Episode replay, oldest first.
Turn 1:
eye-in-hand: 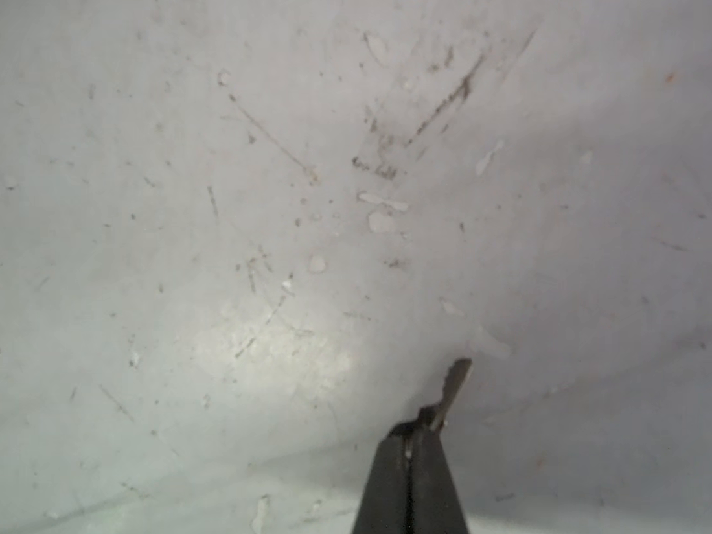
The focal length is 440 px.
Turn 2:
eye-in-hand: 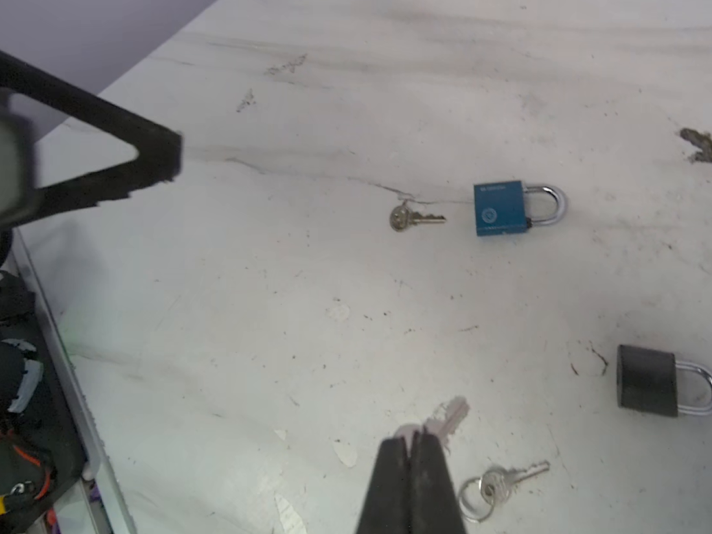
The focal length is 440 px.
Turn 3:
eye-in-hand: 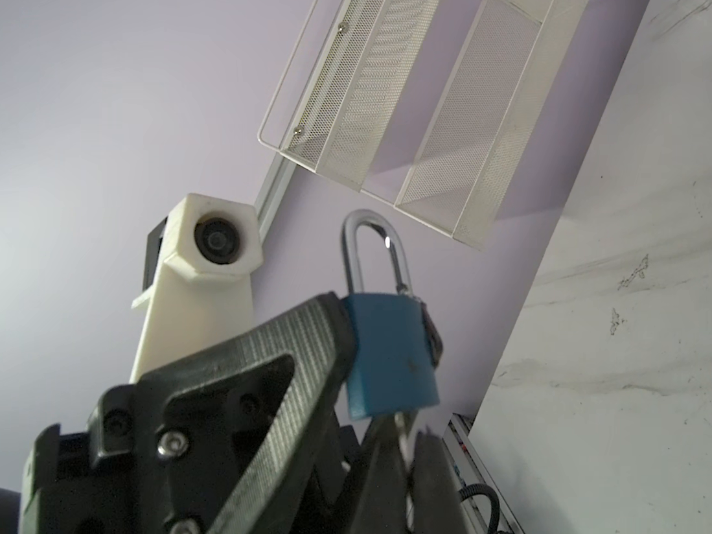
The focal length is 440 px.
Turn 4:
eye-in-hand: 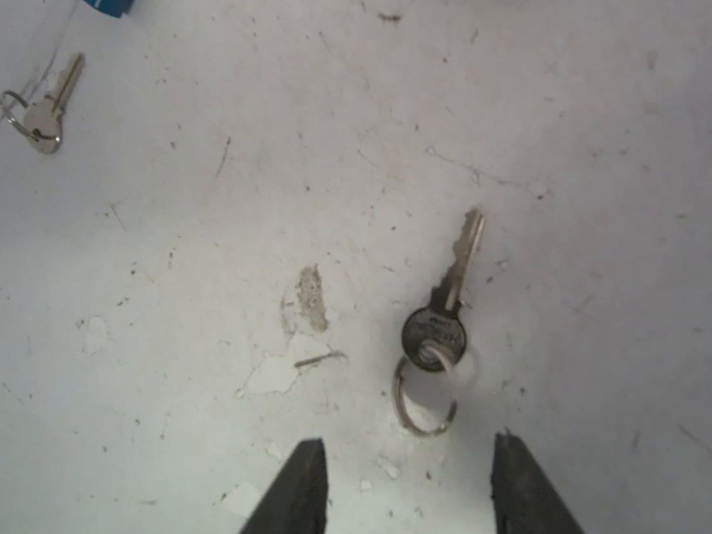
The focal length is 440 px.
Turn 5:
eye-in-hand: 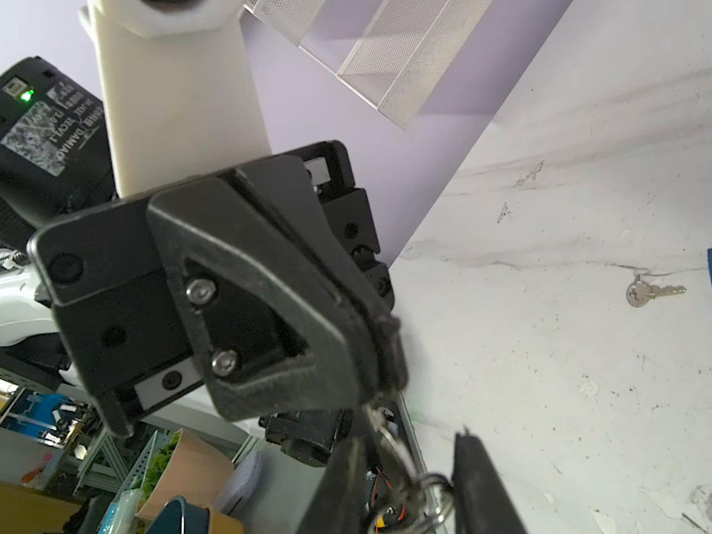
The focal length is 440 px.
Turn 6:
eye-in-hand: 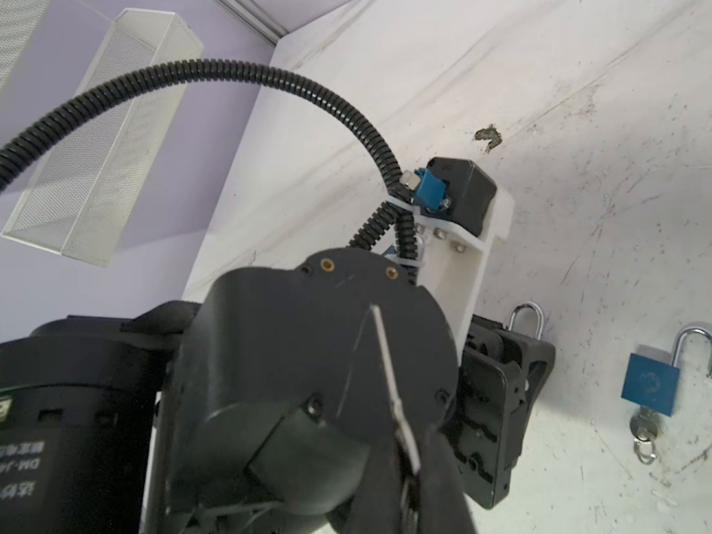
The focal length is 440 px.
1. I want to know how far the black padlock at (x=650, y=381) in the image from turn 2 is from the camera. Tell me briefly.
The depth is 23.2 centimeters.
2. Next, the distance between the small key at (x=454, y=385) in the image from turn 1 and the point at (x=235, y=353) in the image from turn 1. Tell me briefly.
I'd say 5.5 centimeters.
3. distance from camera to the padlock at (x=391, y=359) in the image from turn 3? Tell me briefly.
I'd estimate 10.2 centimeters.
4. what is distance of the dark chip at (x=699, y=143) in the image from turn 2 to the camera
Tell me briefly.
27.7 centimeters, roughly.
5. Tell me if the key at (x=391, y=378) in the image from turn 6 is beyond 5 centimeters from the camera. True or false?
True.
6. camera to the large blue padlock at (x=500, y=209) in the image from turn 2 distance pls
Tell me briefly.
Estimated at 29.3 centimeters.
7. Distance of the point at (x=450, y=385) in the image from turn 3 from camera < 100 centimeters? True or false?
True.
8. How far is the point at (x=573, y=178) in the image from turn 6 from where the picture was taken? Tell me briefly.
It's 30.3 centimeters away.
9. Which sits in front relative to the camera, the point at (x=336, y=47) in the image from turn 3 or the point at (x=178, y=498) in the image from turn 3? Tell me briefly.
It's the point at (x=178, y=498) in the image from turn 3.
